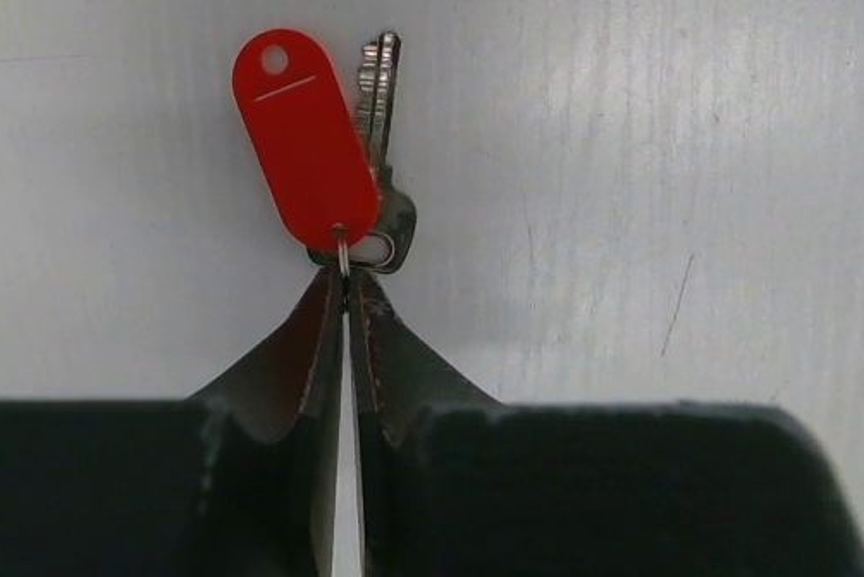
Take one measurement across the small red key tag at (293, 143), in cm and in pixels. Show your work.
Physical size ≈ 2.0 cm
Edge pixels: (259, 157), (352, 121)
Apparent size = √((352 - 259)² + (157 - 121)²) = 100 px
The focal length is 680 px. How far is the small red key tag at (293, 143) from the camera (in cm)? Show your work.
Distance from the camera = focal length × physical size / apparent size = 680 × 2.0 / 100 = 13.6 cm
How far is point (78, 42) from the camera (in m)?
0.148
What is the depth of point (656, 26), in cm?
13.2
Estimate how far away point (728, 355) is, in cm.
14.8
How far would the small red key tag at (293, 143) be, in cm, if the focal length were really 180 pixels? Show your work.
Distance from the camera = focal length × physical size / apparent size = 180 × 2.0 / 100 = 3.6 cm
